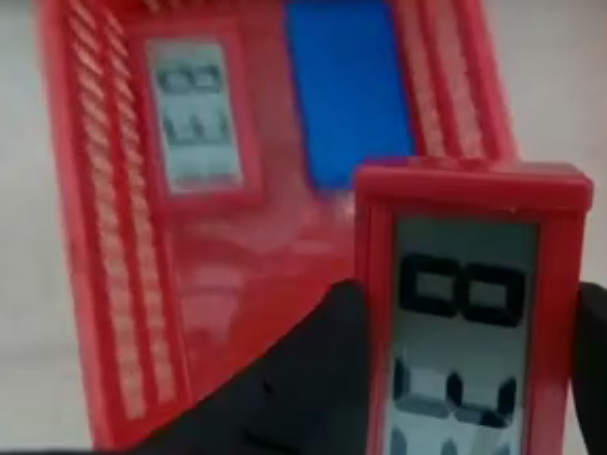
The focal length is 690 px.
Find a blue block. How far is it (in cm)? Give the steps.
Location: (346, 87)
Opposite edges: (298, 94), (400, 78)
Size in pixels = sqrt((400 - 298)^2 + (94 - 78)^2) = 103 px
Actual size: about 3.4 cm
Distance from the camera = focal length * actual size / size in pixels = 690 * 3.4 / 103 = 22.8 cm
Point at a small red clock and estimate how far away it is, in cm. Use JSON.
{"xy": [473, 354], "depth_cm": 10.2}
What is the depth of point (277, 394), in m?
0.069
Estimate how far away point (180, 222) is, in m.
0.215
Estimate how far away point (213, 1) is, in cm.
22.4
